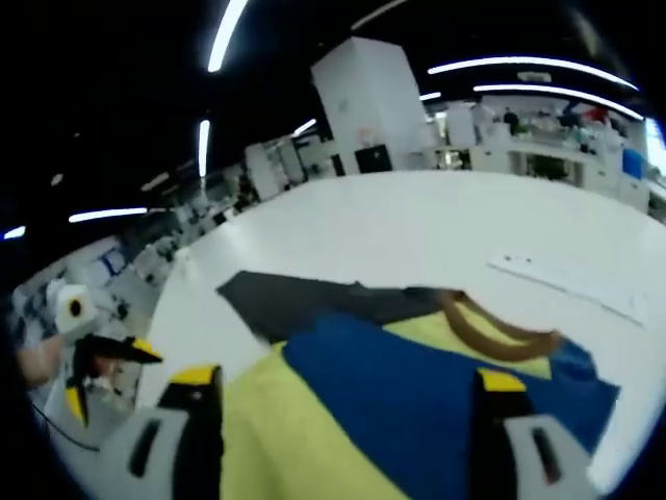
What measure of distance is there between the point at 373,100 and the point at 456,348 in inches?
107.68

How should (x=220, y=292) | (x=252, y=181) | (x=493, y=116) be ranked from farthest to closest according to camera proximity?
(x=252, y=181) > (x=493, y=116) > (x=220, y=292)

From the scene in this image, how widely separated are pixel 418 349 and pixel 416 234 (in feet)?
0.829

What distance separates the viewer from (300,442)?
133 millimetres

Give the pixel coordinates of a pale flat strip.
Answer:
(572, 276)

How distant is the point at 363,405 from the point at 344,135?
3.065 metres

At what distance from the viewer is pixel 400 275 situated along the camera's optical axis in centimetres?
29.5

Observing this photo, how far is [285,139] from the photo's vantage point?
497.3 cm

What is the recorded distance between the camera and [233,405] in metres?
0.175

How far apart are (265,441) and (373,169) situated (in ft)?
8.461

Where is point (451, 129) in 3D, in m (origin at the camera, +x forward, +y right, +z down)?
(1.664, 1.080, -1.379)

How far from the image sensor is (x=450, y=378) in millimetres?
143

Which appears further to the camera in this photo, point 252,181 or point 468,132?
point 252,181

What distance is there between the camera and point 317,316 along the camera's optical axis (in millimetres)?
264

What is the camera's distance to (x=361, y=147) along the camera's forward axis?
249.5 centimetres

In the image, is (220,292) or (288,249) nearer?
(220,292)

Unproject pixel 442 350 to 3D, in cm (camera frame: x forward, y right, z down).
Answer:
(16.8, 8.8, 7.3)

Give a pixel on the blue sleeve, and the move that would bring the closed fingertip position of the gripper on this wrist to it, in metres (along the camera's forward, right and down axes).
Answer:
(437, 396), offset (0.007, 0.061, 0.043)

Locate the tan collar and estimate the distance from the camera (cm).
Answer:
(500, 339), 15.2 cm

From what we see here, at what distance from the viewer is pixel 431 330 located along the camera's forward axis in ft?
0.629
